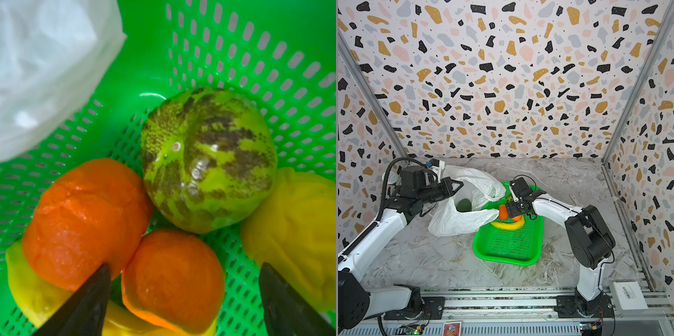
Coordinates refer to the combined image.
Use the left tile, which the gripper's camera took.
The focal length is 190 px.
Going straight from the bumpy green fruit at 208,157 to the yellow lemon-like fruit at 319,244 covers 6.3 cm.
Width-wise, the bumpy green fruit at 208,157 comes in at 6.6 cm.
